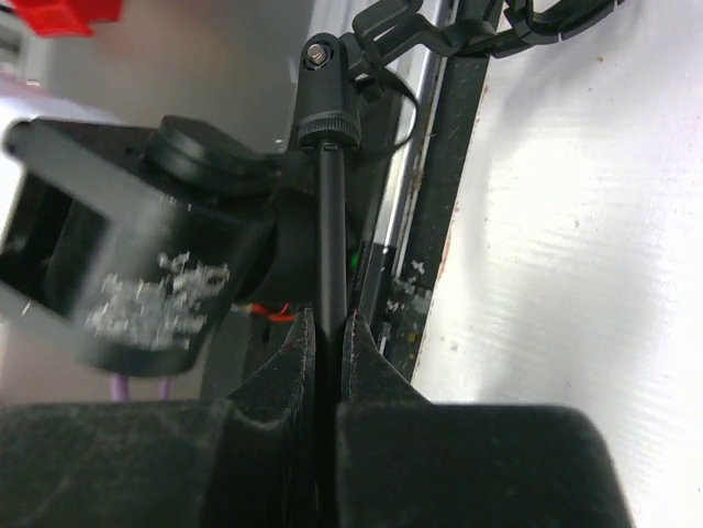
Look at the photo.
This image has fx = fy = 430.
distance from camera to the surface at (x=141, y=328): 5.3in
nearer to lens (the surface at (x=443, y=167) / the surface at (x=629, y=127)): the surface at (x=629, y=127)
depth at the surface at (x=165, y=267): 5.0in
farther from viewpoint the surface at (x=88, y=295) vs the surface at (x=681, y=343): the surface at (x=681, y=343)
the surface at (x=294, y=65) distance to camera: 10.8in
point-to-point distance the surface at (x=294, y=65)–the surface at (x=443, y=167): 5.0in
